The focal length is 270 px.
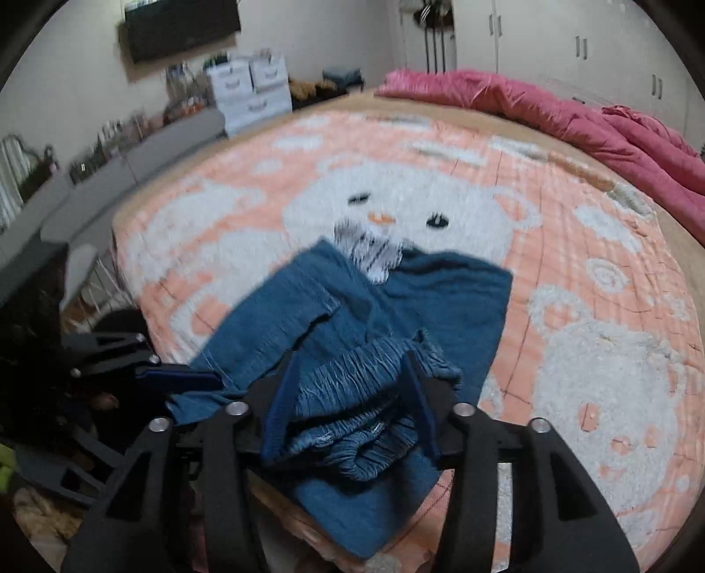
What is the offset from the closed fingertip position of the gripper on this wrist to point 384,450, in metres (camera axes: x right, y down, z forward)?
(0.017, 0.049, -0.004)

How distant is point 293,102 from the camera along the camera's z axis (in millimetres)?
1490

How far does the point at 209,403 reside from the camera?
13.8cm

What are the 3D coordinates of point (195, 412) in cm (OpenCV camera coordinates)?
(-9.3, 7.4, 13.2)

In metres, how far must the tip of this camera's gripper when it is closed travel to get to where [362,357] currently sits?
0.007

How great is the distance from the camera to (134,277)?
32.2 cm

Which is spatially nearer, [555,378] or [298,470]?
[298,470]

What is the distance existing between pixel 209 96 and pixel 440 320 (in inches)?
65.66

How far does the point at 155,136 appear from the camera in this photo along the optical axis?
922 mm

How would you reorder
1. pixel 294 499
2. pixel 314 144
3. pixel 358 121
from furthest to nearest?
pixel 358 121 > pixel 314 144 > pixel 294 499

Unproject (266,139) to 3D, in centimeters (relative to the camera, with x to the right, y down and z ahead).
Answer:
(-22.0, -39.4, 61.0)

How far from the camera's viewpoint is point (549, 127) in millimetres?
583

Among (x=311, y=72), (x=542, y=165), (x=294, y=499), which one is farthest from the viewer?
(x=311, y=72)

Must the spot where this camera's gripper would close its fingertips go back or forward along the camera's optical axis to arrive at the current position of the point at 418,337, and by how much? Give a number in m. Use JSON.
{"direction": "forward", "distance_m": 0.028}

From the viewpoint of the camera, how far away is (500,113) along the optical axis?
2.370 feet

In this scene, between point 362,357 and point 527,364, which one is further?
point 527,364

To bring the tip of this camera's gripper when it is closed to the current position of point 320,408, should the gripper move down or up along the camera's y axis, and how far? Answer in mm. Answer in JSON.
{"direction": "down", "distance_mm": 19}

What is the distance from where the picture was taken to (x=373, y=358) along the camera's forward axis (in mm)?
133

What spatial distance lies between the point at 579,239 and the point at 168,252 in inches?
22.36

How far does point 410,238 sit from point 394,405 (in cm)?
19.7

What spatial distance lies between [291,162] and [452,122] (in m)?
0.506

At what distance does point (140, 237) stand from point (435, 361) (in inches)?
20.18

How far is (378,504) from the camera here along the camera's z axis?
113 mm

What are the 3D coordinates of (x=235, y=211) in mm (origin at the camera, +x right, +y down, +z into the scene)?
(-173, -117, 369)

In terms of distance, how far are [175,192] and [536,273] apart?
0.647 meters

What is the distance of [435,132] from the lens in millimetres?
531

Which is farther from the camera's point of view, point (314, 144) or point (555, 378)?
point (314, 144)
